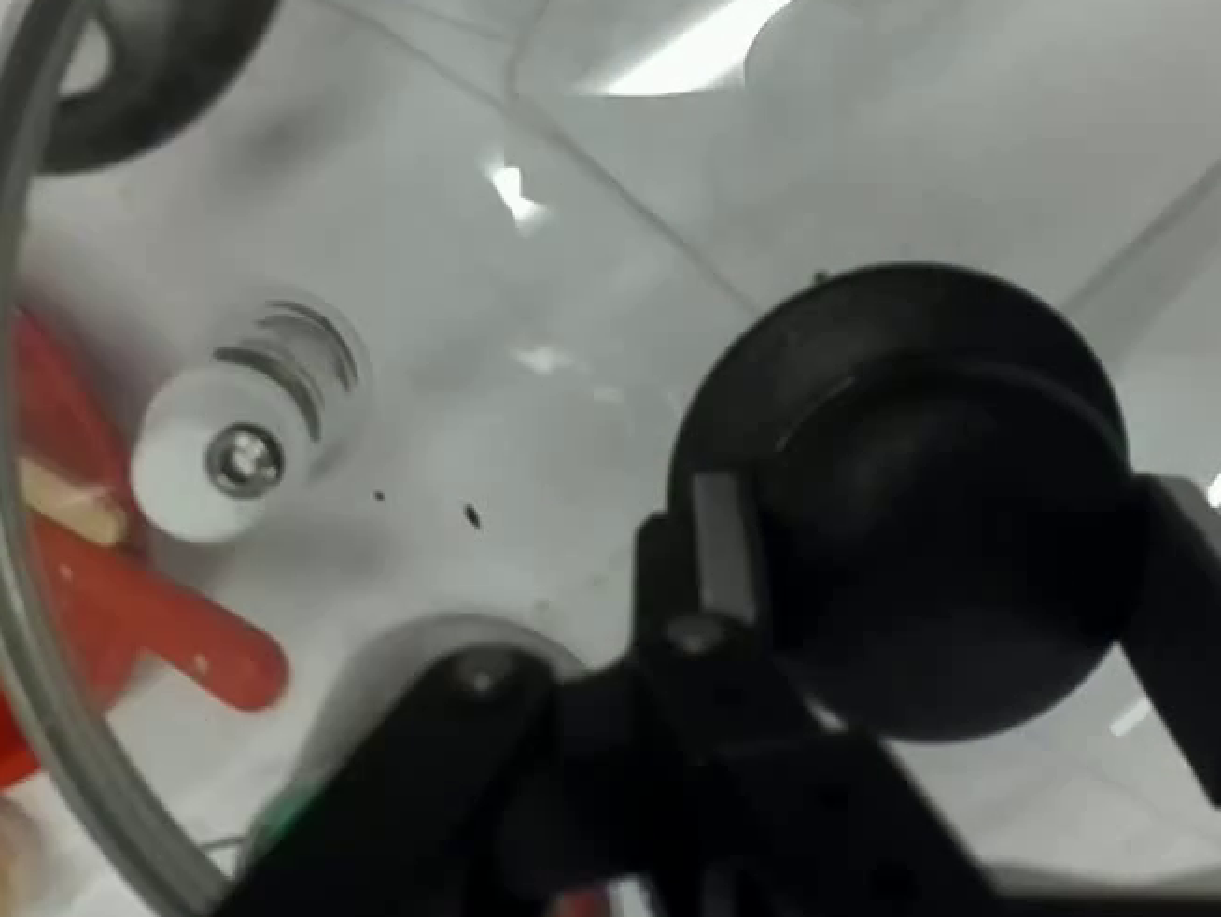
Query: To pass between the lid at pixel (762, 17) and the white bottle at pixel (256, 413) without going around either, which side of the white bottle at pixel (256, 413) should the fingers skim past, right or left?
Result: right
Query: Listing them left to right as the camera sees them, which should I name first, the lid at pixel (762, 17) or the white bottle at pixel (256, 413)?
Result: the white bottle
